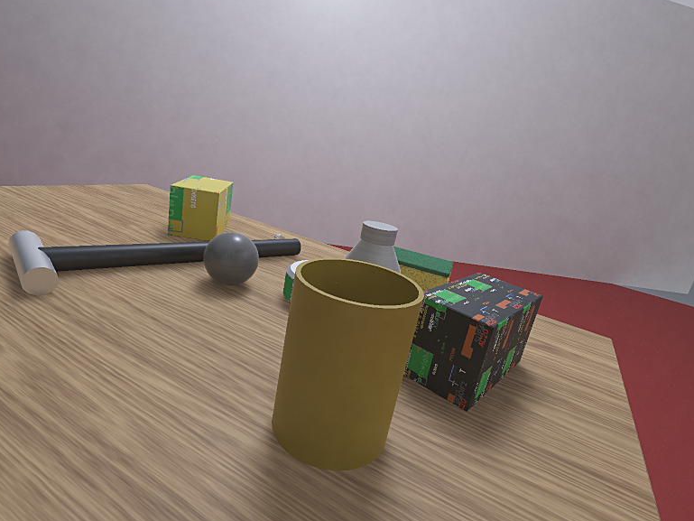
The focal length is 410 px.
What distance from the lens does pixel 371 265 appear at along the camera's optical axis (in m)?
0.28

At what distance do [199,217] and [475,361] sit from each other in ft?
1.44

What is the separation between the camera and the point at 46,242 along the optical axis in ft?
1.57

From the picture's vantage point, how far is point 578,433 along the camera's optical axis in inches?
12.34

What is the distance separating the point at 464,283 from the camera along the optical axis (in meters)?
0.38

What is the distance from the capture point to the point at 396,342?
0.720ft

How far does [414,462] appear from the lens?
0.25 meters

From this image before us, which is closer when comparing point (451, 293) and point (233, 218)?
point (451, 293)

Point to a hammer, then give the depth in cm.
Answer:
(111,256), 43.1 cm

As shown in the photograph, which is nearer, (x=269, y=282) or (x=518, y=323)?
(x=518, y=323)

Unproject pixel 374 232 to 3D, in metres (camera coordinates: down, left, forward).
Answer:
(-0.023, -0.023, 0.330)

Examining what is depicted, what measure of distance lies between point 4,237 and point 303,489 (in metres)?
0.47

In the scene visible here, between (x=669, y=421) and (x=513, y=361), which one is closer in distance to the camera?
(x=513, y=361)

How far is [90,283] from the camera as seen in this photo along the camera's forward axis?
401 mm

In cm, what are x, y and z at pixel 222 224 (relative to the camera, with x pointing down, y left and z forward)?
(-5.7, 19.6, 64.3)

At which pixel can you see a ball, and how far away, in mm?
(231, 258), 428 mm

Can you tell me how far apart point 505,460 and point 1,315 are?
0.39 metres

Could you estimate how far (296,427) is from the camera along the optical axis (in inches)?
9.23

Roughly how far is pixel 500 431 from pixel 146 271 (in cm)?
38.7

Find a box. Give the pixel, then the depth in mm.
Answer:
(199,208), 581 mm
